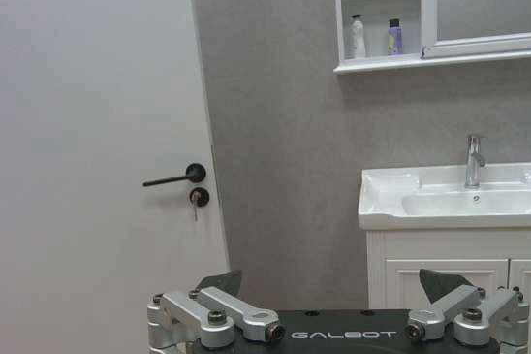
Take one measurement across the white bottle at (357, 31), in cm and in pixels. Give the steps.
Physical size ≈ 13.9 cm
Edge pixels: (356, 14), (359, 57)
Size in pixels = √((359 − 356)² + (57 − 14)²) = 43 px
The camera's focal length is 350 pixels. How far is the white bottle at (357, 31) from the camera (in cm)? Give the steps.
Distance = focal length × physical size ÷ size in pixels = 350 × 13.9 ÷ 43 = 113.1 cm
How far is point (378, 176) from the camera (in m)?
1.329
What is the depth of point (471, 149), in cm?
120.3
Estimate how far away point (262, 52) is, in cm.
129.6
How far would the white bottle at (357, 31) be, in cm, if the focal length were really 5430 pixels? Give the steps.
Distance = focal length × physical size ÷ size in pixels = 5430 × 13.9 ÷ 43 = 1755.3 cm
